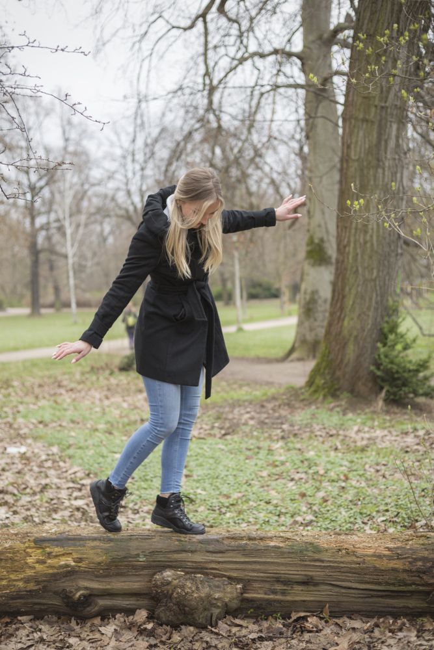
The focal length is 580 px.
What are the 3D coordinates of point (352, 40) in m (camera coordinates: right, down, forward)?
(1.64, -3.44, 7.03)

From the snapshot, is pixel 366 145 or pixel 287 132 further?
pixel 287 132

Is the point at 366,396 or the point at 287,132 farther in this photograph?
the point at 287,132

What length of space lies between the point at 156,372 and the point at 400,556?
64.4 inches

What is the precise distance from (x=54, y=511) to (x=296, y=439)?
125 inches

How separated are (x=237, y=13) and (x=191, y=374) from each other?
766cm

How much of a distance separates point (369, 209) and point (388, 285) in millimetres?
1288

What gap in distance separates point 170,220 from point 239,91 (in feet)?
27.9

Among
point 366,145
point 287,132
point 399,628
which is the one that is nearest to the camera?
point 399,628

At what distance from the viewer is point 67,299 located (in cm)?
5438

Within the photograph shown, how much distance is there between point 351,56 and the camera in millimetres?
6703

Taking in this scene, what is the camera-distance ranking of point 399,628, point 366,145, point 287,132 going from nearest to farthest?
1. point 399,628
2. point 366,145
3. point 287,132

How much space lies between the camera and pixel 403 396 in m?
7.92

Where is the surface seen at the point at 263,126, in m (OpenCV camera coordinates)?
(0.96, -4.11, 12.05)

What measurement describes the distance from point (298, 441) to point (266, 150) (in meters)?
6.59

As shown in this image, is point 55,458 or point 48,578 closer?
point 48,578

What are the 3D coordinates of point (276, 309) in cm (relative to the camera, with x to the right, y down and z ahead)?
(442, -114, 4347)

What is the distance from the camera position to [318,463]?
620 cm

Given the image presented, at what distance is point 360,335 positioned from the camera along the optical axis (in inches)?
315

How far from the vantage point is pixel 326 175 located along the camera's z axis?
496 inches

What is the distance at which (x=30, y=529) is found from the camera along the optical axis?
333cm

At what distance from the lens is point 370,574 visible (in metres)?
3.11

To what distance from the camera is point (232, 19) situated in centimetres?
934
